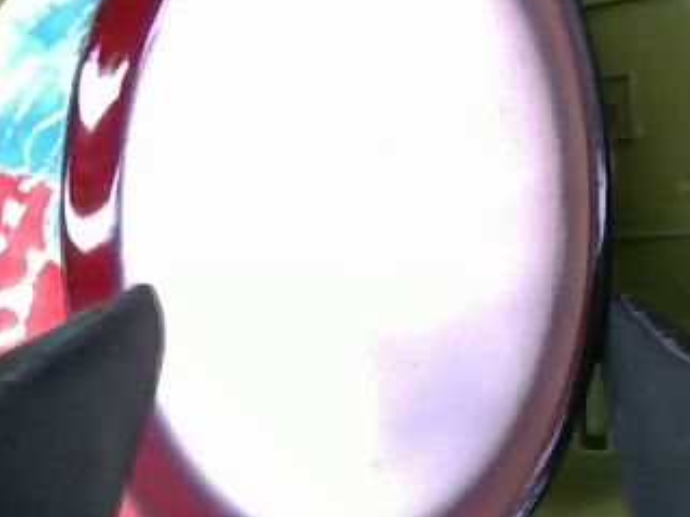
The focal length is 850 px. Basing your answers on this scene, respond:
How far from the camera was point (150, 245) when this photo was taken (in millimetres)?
247

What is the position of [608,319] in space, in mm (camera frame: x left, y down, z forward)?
(-47, 11, 147)

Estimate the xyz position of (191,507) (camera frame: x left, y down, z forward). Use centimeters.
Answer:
(3.7, 6.1, 21.5)

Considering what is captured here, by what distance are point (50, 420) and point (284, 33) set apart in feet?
0.41

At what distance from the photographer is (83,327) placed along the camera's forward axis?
12.6 cm

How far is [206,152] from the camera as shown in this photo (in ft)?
0.76

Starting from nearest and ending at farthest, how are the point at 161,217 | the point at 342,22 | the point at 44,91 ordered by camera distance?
the point at 342,22
the point at 161,217
the point at 44,91

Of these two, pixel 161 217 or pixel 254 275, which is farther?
pixel 161 217

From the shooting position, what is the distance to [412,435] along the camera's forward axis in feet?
0.61

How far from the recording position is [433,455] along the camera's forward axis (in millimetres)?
181

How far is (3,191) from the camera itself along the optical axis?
301 mm

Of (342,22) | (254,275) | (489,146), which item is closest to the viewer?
(489,146)

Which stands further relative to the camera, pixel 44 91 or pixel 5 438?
pixel 44 91

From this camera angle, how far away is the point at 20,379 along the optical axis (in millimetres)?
104

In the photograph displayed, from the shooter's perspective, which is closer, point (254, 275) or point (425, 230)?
point (425, 230)

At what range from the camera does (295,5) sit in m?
0.20

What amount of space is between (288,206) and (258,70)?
1.44 inches

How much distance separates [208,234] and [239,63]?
0.151 ft

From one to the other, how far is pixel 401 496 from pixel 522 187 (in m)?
0.07

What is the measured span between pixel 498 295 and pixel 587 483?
96mm

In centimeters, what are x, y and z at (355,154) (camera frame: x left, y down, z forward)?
(-0.3, -2.5, 19.9)

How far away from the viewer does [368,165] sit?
7.73 inches

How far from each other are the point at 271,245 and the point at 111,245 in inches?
2.58
